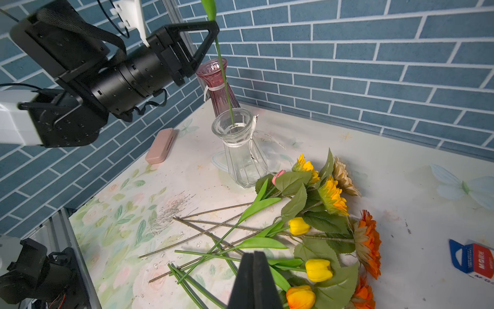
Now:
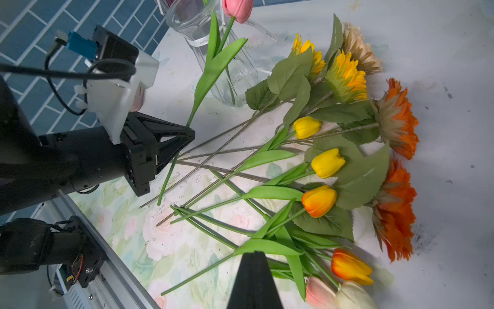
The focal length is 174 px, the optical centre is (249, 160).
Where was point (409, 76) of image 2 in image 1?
[381, 205]
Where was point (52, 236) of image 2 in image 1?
[48, 268]
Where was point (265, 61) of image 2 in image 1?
[275, 155]
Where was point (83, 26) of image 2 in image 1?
hidden
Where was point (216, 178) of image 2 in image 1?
[216, 248]
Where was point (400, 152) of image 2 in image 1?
[369, 270]
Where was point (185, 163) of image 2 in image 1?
[192, 225]
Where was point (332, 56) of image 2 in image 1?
[324, 178]
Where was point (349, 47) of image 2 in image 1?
[337, 174]
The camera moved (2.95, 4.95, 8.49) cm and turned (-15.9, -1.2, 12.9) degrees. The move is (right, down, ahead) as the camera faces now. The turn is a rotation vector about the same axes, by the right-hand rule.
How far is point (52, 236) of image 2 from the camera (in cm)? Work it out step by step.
Same point in image 1: (48, 268)
Lens distortion: small, but non-square pixels can throw off triangulation
Estimated depth ≈ 36.7 cm
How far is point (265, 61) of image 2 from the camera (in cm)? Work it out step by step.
Same point in image 1: (275, 155)
Lens distortion: small, but non-square pixels can throw off triangulation
Estimated depth ≈ 41.8 cm
